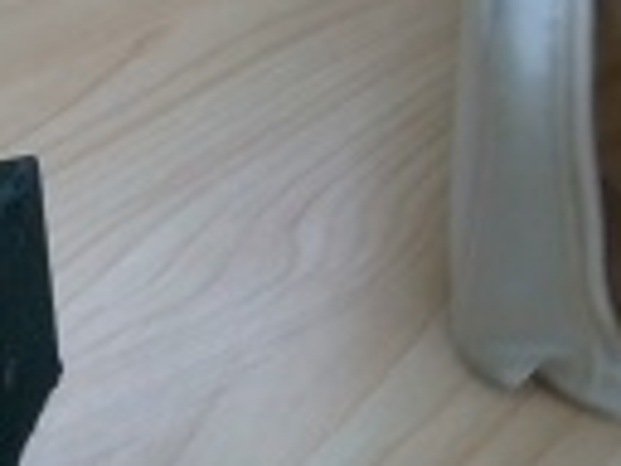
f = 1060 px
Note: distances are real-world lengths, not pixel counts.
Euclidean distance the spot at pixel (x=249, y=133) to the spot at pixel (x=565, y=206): 0.10 m
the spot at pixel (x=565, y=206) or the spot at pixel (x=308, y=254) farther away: The spot at pixel (x=308, y=254)
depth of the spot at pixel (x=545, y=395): 0.22 m
